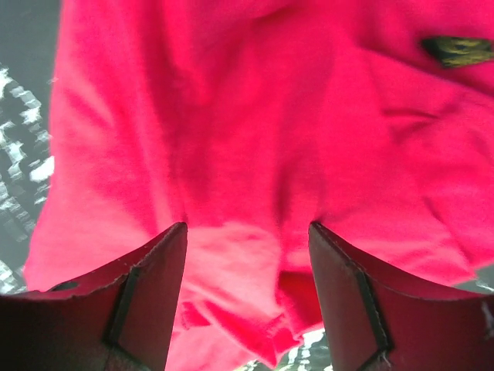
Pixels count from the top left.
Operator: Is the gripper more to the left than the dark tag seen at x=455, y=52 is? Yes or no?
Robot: yes
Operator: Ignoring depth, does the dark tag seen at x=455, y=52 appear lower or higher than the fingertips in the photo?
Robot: higher
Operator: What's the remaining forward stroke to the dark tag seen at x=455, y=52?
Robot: 2.2 cm
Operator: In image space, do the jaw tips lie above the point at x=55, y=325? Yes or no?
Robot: yes
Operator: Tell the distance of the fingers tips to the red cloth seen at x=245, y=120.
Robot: 5.3 cm
